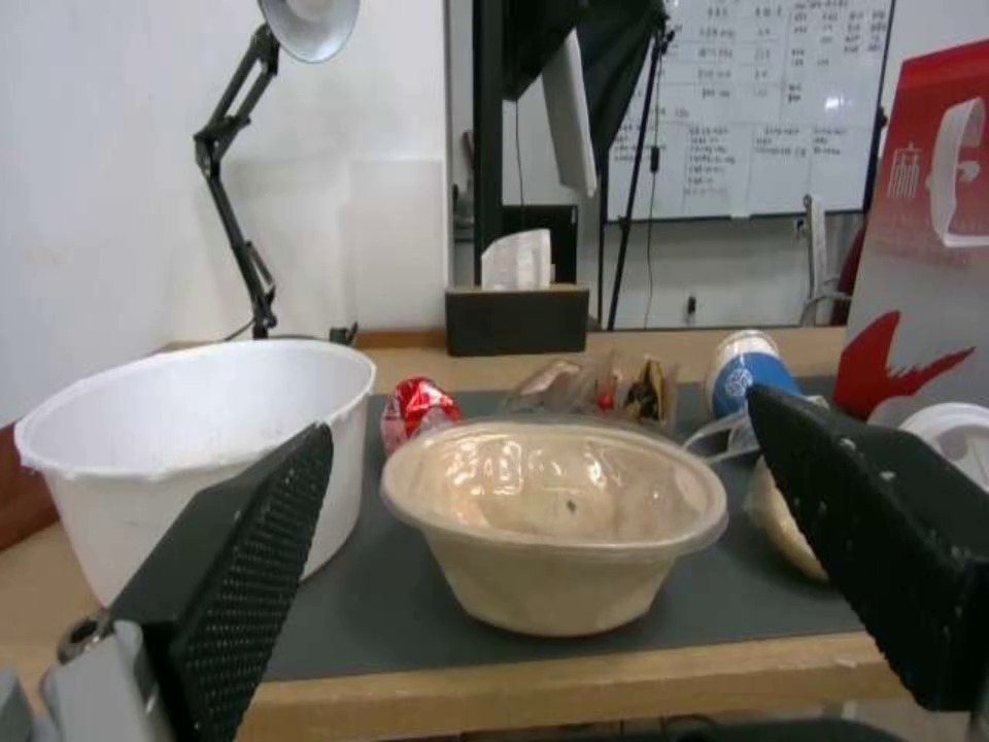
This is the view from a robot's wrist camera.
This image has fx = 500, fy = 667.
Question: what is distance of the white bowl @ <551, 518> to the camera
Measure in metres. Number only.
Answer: 0.356

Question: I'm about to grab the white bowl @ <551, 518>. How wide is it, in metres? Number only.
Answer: 0.164

